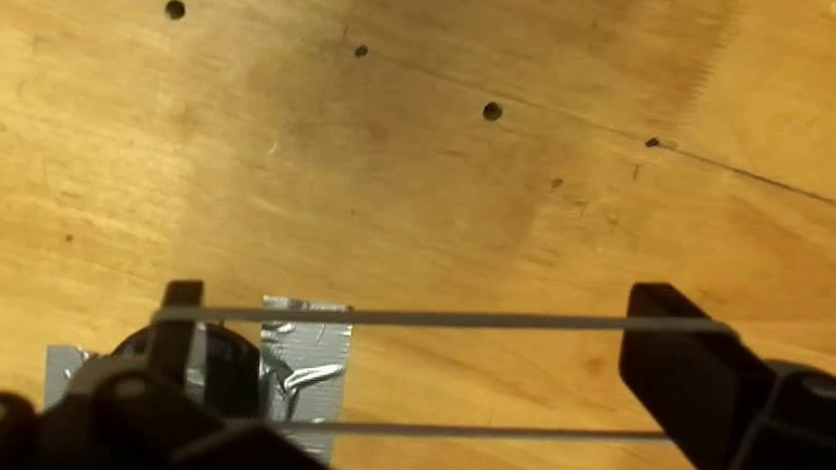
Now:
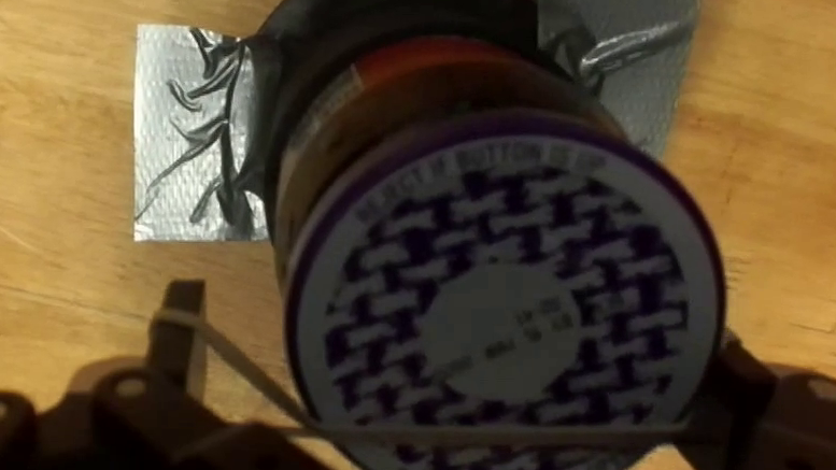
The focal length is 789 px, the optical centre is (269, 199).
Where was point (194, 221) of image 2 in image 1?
hidden
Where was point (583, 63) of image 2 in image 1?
[287, 382]
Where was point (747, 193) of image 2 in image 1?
[381, 451]
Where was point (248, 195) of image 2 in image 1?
hidden
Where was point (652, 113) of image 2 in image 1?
[326, 408]
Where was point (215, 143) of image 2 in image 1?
hidden
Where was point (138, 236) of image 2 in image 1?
hidden
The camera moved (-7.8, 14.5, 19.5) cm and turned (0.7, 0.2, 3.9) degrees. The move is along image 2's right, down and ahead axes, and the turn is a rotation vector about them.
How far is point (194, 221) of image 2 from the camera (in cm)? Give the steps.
In image 1: hidden, so can't triangulate
Depth by eye ≈ 25.5 cm
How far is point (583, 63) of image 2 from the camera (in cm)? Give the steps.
In image 1: (287, 382)
Lens distortion: small
Corrected for the turn = (287, 382) rotated by (-0.7, -0.2, -3.9) degrees = (297, 391)
Parallax in y = 391 − 63 = 328 px
Pixels from centre = 391 − 199 = 192 px
Depth = (focal length × move down − pixels from centre × move ahead) / parallax = (789 × 14.5 − 192 × 19.5) / 328 = (11440.5 − 3744) / 328 = 7696.5 / 328 = 23.5 cm
